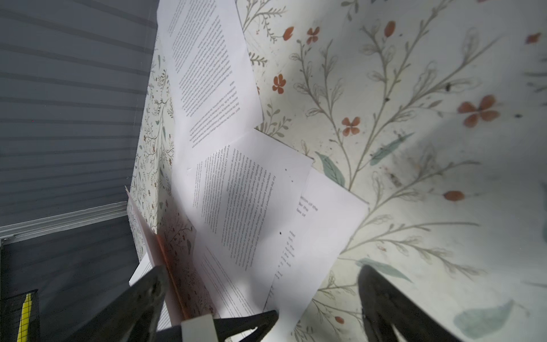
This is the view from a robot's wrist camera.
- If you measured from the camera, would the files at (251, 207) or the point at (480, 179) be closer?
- the point at (480, 179)
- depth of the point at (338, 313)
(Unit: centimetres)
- 16.5 cm
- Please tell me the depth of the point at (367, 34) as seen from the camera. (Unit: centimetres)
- 12.7 cm
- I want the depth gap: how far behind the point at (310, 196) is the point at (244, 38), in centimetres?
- 3.8 cm
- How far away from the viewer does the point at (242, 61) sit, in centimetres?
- 21.6 cm
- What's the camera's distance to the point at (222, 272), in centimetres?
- 30.0 cm
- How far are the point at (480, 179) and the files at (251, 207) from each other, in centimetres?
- 18.9 cm
